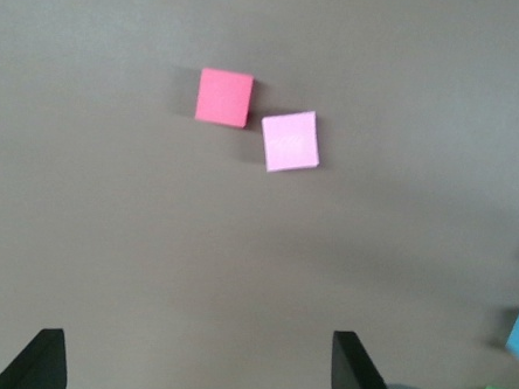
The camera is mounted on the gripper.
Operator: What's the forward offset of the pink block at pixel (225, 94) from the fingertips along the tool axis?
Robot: approximately 15 inches
